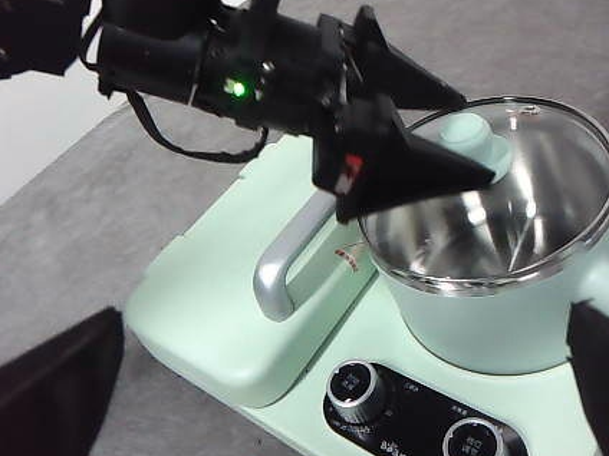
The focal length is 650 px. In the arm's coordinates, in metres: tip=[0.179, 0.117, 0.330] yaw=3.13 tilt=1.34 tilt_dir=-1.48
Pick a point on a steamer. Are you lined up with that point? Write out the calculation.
Steamer: pixel (506, 304)
Where the gripper would land if lowered straight down: below the image
Gap right in the image ≈ 0.019 m
Gap up in the image ≈ 0.154 m
Image right, in the arm's axes = (cos(yaw), sin(yaw)) = (cos(3.13), sin(3.13)) = (-1.000, 0.012)
Image up, in the arm's axes = (-sin(yaw), cos(yaw)) = (-0.012, -1.000)
Move = gap right * image right + gap up * image up = 0.019 * (-1.000, 0.012) + 0.154 * (-0.012, -1.000) = (-0.021, -0.154) m
Target = tip + move = (0.179, 0.117) + (-0.021, -0.154) = (0.158, -0.037) m
Distance to move = sqrt((-0.021)^2 + (-0.154)^2) = 0.155 m
Lined up (within 0.02 m)? 0.155 >= 0.02, so no
